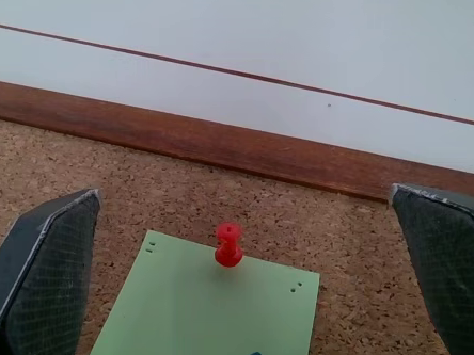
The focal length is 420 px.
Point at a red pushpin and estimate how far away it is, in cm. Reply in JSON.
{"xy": [227, 243], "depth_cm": 11.9}
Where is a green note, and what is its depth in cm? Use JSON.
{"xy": [199, 353], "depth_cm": 10.7}
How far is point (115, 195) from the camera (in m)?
0.14
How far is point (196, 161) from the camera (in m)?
0.14
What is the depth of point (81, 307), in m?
0.09
